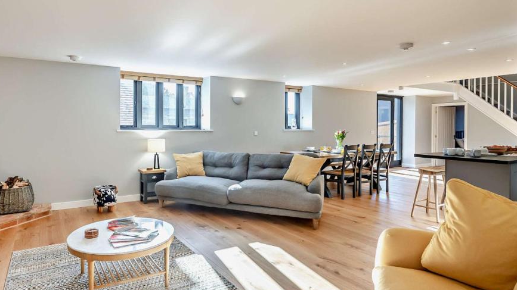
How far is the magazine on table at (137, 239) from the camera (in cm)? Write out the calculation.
Edges: (109, 238), (159, 234)
True size ≈ 38.8 cm
Size in the image = sqrt((159 - 109)^2 + (238 - 234)^2) = 50 px
Focal length ≈ 310 px
Depth = focal length * true size / size in the image = 310 * 38.8 / 50 = 240.6 cm
